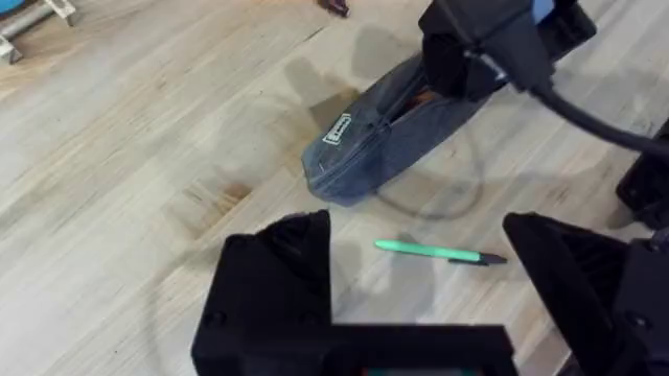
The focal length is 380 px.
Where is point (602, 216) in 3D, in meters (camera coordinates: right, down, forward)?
(0.321, 0.030, 0.451)

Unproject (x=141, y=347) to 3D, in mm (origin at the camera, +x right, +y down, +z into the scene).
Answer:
(-171, 140, 343)

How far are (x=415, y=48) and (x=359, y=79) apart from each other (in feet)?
0.28

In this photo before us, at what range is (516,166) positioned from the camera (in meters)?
0.45

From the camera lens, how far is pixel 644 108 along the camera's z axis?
1.624 ft

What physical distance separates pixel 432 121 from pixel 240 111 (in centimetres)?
19.8

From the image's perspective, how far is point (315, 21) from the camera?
0.44 metres

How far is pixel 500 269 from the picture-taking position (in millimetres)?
415

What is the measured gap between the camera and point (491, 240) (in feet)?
1.38

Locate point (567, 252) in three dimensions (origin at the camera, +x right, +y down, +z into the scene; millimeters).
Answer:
(79, 20, 128)

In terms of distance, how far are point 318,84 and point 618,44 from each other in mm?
415

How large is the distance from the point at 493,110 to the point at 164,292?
41.3 cm

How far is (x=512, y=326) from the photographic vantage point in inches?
15.91

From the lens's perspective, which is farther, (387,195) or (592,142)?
(592,142)

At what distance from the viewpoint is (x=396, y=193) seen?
16.31 inches

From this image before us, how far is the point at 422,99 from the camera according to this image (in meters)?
0.35

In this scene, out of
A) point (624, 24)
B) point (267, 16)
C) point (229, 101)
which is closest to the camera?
point (229, 101)

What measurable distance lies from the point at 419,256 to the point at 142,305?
27.5 centimetres

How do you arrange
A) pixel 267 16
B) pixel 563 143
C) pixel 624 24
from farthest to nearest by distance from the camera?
pixel 624 24
pixel 563 143
pixel 267 16

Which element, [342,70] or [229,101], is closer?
[229,101]

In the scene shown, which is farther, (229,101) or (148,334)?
(229,101)

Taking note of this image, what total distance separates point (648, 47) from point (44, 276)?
29.99 inches

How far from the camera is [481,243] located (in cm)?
41.8
